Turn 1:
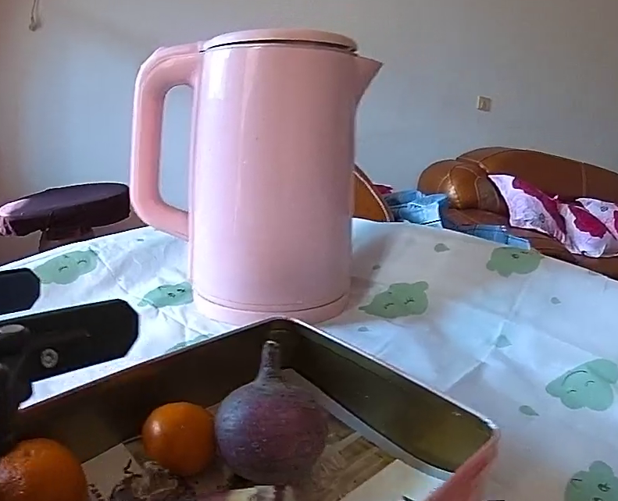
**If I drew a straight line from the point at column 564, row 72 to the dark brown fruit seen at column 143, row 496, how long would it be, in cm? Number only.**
349.3

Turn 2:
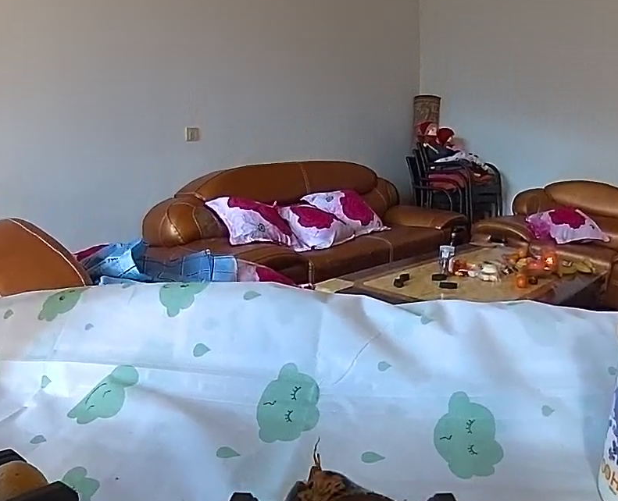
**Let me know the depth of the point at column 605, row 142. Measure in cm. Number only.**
339.7

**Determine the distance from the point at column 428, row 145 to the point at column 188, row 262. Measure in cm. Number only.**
299.4

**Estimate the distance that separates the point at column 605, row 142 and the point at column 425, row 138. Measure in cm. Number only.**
158.6

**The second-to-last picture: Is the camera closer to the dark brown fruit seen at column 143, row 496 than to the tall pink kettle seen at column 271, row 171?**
yes

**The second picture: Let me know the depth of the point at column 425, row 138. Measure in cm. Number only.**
417.7

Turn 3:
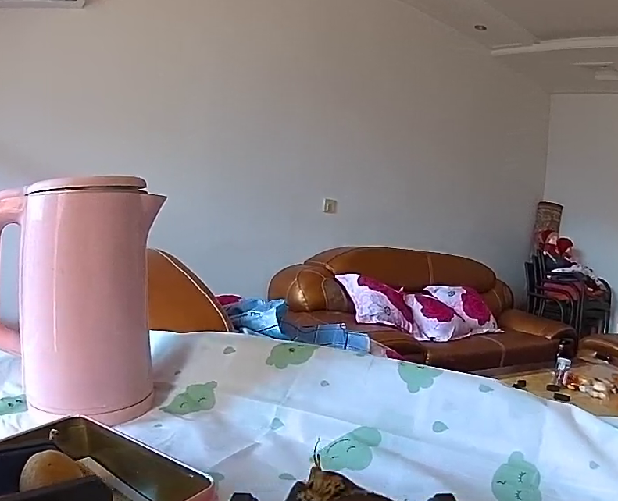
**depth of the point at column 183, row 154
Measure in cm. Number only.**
261.0

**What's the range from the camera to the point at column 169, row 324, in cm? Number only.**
130.6

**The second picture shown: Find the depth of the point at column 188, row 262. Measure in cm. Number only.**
163.8

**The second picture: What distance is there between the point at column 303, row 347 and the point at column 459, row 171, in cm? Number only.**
378.5

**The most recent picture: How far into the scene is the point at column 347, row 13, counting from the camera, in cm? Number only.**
311.4

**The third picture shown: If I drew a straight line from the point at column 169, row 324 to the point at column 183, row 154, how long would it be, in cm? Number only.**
153.9

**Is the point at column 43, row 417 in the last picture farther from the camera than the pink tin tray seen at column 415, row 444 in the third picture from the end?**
yes

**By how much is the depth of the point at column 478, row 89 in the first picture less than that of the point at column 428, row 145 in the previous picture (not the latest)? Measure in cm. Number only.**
136.2

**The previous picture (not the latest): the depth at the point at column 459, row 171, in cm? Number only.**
384.0

